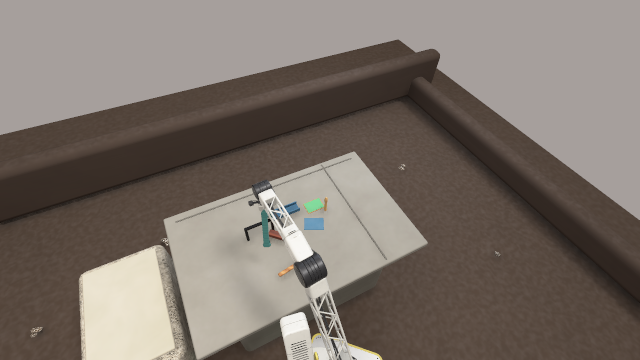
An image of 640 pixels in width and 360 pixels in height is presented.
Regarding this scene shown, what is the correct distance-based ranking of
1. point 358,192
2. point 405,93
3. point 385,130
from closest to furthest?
point 358,192, point 385,130, point 405,93

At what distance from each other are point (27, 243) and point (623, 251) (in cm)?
538.3

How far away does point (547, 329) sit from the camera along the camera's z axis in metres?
2.63

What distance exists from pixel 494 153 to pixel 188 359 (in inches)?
138.55

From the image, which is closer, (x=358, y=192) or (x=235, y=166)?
(x=358, y=192)

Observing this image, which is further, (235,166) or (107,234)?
(235,166)

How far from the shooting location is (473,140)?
378.0 centimetres

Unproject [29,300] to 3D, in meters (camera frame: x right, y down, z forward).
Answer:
(-2.420, 1.004, 2.654)

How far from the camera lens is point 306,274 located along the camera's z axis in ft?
4.62

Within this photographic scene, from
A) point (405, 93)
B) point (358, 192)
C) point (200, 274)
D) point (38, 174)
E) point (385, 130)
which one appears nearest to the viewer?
point (200, 274)

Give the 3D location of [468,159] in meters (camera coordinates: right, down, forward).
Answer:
(1.804, -0.249, 3.869)

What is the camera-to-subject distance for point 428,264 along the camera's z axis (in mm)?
2972

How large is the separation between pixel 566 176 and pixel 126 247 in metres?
4.82

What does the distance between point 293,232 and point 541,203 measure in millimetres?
2971

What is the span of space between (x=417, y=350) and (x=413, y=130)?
2.64 meters

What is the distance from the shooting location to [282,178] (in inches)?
100.17

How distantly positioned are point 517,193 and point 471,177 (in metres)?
0.49

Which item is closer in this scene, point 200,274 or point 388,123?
point 200,274

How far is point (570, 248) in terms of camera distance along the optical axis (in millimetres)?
3127

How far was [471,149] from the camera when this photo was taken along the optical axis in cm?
385.4

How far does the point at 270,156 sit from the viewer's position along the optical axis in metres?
3.80

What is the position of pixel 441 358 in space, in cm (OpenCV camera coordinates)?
(94.3, 138.5, 247.2)

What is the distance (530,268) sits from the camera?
2.98m
